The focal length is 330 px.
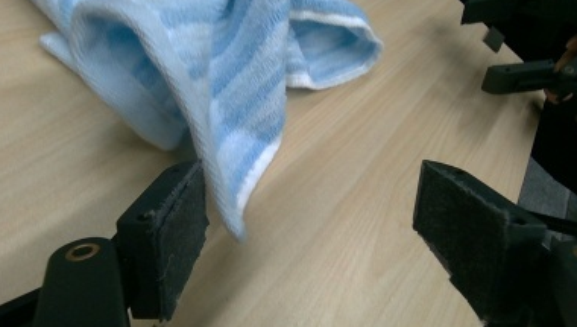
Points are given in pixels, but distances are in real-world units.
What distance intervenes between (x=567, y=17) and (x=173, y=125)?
12.30 inches

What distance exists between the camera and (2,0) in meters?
0.150

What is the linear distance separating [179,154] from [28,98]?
6.6 cm

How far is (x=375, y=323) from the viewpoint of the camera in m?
0.158

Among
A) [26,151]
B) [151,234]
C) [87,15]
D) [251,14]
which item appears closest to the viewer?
[151,234]

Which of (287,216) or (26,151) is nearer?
(26,151)

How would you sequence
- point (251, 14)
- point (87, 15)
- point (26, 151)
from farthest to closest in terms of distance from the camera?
point (251, 14)
point (26, 151)
point (87, 15)

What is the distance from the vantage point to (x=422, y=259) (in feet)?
0.618

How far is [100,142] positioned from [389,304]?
156mm

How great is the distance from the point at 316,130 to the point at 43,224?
14.0cm

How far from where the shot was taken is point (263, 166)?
168 mm

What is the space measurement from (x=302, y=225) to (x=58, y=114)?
0.121 m

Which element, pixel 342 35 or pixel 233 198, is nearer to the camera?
pixel 233 198

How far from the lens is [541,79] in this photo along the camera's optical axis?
233 millimetres

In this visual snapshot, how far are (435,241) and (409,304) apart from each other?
97 millimetres

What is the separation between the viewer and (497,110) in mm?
309

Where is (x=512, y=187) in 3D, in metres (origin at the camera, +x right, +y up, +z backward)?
(0.177, -0.019, -0.261)

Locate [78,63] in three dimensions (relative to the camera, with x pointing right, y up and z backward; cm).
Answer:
(-7.0, 3.4, -10.8)

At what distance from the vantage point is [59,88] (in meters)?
0.144

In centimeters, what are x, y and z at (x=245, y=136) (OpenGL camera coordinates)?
(-2.2, 1.4, -16.5)

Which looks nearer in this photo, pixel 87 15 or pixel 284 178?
pixel 87 15

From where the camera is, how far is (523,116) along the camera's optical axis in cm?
32.5

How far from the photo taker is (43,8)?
145 mm
